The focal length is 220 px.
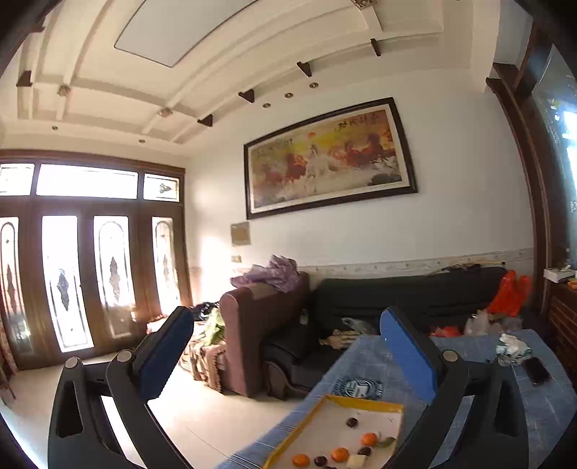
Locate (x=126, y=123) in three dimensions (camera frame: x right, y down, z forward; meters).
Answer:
(-2.142, -1.582, 2.048)

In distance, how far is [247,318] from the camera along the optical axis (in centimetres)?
146.9

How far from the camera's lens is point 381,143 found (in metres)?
1.812

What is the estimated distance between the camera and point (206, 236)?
10.224ft

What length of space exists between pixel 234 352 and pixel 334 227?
1.436 metres

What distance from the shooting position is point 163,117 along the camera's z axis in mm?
2065

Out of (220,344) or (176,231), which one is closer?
(220,344)

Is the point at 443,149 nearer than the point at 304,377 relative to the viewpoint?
No

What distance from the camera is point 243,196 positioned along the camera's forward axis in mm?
2708

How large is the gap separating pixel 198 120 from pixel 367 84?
2066mm

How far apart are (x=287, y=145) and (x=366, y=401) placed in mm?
2449

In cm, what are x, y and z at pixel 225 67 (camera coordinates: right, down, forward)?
(-62.5, -176.5, 164.8)

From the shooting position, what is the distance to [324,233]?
218.0 centimetres

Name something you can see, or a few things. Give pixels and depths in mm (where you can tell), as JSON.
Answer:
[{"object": "purple cloth", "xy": [271, 274], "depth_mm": 1707}, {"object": "yellow tray", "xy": [361, 403], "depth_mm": 461}, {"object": "brown armchair", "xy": [260, 325], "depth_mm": 1558}, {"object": "phone", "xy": [536, 370]}, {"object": "black sofa", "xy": [397, 299], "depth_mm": 1586}, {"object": "framed horse painting", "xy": [328, 159], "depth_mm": 2107}]

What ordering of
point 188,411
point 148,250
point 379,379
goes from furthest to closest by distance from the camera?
point 148,250, point 188,411, point 379,379

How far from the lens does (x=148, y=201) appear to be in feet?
9.003

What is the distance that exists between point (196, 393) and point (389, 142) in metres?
2.862

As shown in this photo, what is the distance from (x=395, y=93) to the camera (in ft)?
5.496
